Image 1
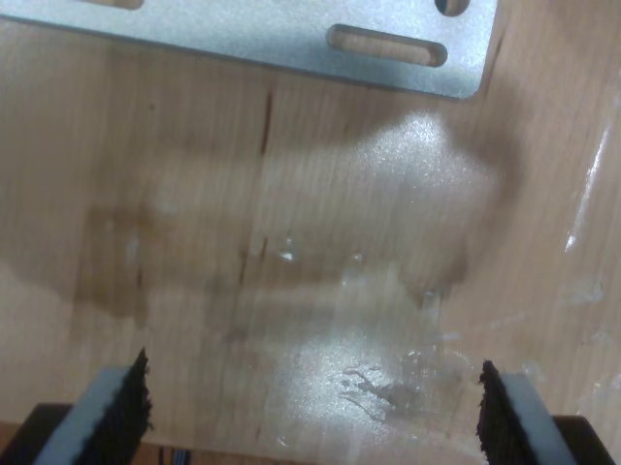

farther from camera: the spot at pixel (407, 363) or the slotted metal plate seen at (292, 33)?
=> The spot at pixel (407, 363).
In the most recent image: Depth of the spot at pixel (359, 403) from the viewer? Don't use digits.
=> Eighteen centimetres.
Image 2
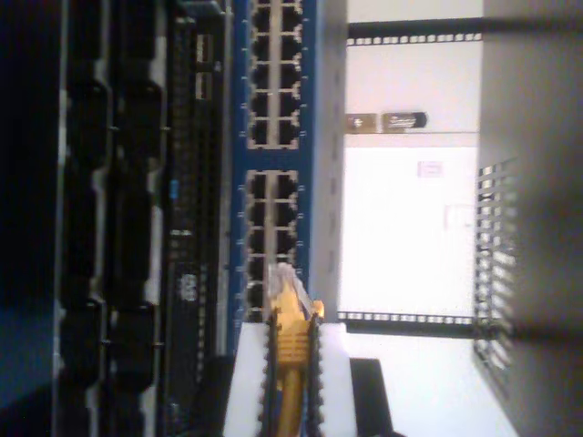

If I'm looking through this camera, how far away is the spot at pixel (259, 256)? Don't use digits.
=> Twenty-nine centimetres.
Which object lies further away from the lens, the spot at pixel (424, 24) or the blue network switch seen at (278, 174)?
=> The spot at pixel (424, 24).
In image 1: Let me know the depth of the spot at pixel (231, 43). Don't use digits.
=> Fifteen centimetres.
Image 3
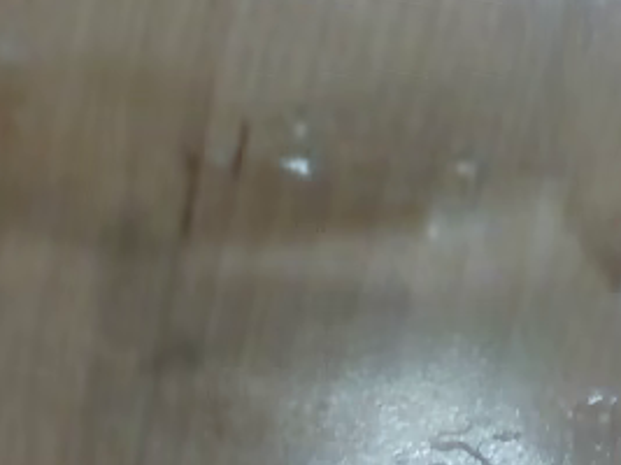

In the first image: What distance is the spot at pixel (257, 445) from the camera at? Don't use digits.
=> Eighteen centimetres.
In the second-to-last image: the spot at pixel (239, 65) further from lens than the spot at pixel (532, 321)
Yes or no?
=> No.
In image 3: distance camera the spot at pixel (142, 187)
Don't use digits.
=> Seventeen centimetres.
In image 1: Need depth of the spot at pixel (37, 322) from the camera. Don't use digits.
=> Seventeen centimetres.
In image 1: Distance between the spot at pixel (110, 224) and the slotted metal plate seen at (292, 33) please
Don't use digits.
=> Seven centimetres.
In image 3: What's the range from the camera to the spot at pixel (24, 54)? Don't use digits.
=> Sixteen centimetres.
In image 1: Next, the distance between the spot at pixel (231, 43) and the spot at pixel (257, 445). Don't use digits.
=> Twelve centimetres.
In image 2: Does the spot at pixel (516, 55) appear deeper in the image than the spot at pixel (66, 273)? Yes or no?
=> Yes.
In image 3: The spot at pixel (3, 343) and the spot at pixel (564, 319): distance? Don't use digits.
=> Seven centimetres.
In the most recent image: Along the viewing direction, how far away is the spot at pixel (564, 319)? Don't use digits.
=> Eighteen centimetres.
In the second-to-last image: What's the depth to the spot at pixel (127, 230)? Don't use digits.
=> Twenty-eight centimetres.
